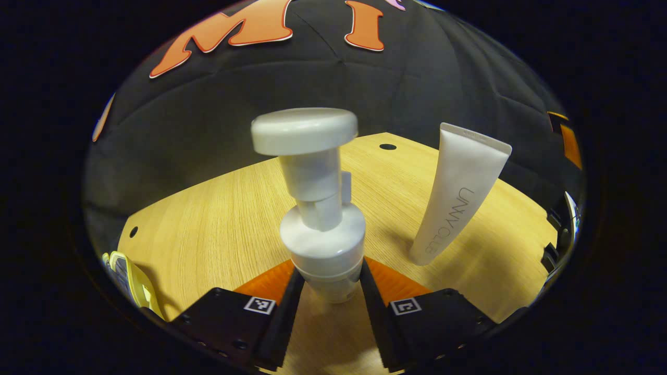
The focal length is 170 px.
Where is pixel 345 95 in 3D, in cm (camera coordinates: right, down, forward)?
(3.6, -33.8, 44.4)

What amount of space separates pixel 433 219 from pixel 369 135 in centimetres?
55.2

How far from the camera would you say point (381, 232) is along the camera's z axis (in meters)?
0.222

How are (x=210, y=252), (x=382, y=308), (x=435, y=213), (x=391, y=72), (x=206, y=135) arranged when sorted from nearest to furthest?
(x=382, y=308), (x=435, y=213), (x=210, y=252), (x=206, y=135), (x=391, y=72)

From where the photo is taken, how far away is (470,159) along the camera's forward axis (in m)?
0.087

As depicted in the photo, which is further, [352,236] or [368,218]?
[368,218]

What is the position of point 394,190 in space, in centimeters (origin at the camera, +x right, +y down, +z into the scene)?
(11.6, 0.1, 30.5)

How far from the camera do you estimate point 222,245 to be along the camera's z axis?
0.207 m

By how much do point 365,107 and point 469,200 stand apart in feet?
1.764

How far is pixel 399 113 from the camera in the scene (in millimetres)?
599

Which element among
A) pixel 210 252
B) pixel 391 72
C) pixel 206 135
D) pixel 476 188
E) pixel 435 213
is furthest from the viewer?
pixel 391 72

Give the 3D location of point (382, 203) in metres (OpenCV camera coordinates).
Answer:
(0.082, 0.026, 0.273)

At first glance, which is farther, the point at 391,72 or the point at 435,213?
the point at 391,72

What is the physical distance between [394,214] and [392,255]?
8.2 centimetres

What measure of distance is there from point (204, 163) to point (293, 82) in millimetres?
353

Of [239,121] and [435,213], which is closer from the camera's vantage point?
[435,213]

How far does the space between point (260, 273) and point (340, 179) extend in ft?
0.611

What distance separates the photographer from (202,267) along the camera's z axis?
0.545ft

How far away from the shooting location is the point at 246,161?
1.448 feet

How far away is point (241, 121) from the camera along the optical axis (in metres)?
0.355

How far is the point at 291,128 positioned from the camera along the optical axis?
44mm

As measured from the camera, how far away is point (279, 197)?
0.311m

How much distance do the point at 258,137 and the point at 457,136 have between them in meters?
0.129
